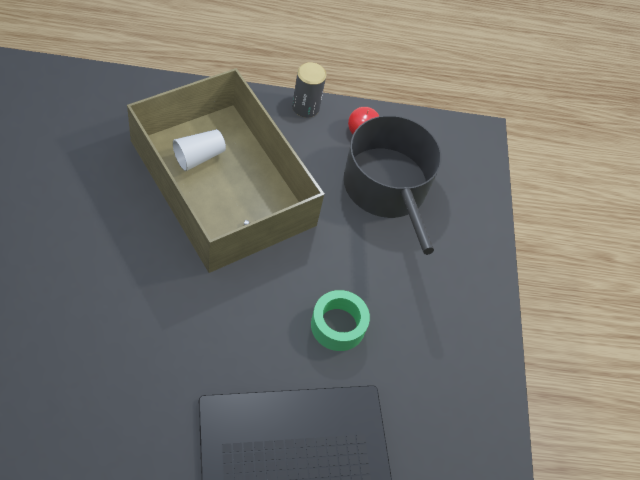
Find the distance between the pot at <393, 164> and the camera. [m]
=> 1.85
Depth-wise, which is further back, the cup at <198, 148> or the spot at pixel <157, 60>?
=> spot at pixel <157, 60>
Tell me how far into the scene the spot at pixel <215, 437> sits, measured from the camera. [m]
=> 1.45
